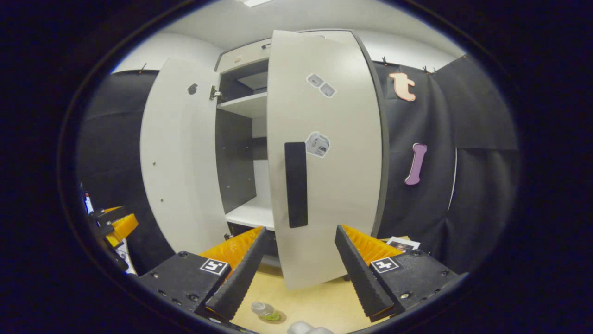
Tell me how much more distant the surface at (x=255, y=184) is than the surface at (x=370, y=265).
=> 0.581m
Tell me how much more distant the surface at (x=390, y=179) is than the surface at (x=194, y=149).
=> 0.480m
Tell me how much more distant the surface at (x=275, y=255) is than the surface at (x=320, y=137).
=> 0.254m
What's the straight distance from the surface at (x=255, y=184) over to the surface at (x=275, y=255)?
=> 0.368m
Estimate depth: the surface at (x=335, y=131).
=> 0.278m
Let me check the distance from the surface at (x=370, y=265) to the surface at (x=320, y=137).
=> 0.248m
